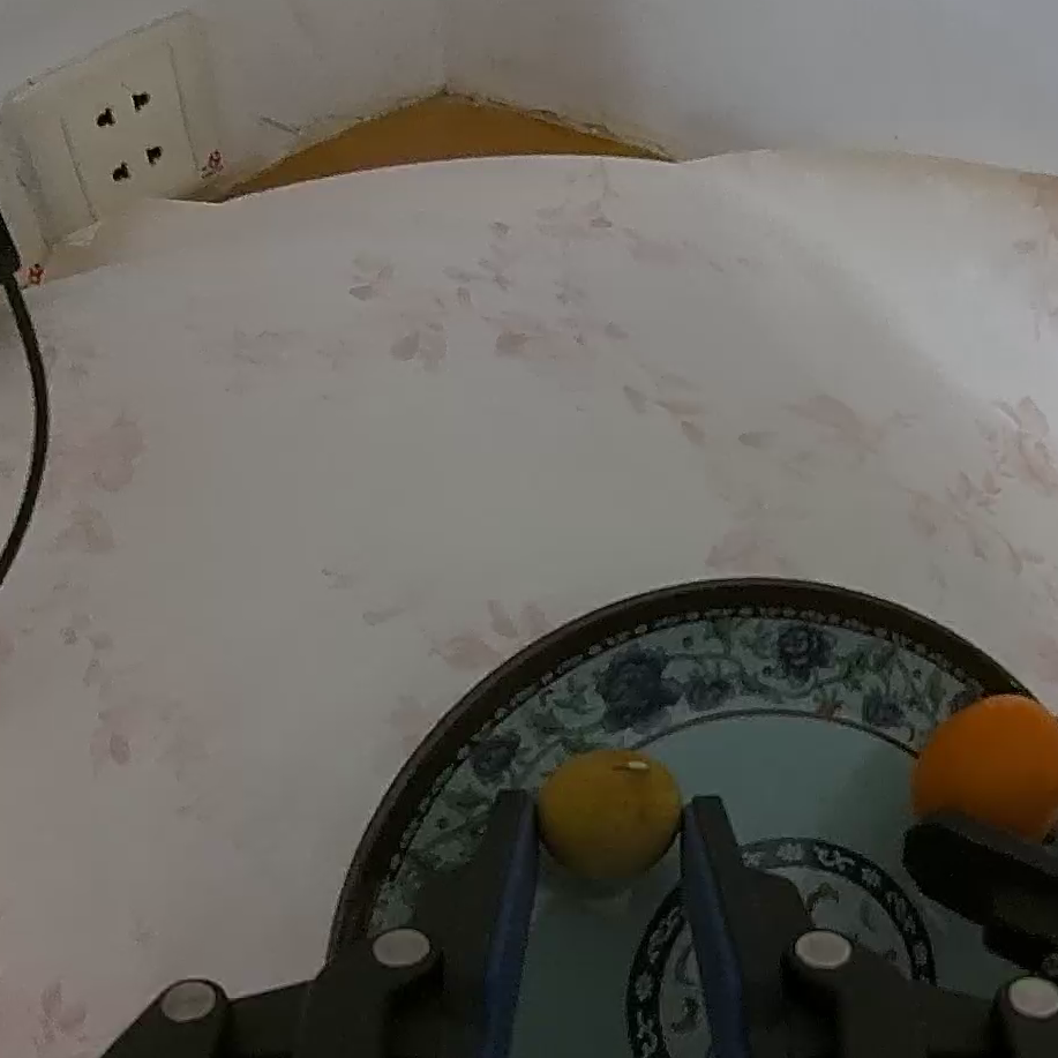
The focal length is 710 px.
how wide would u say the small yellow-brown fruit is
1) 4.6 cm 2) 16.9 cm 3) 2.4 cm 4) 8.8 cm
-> 3
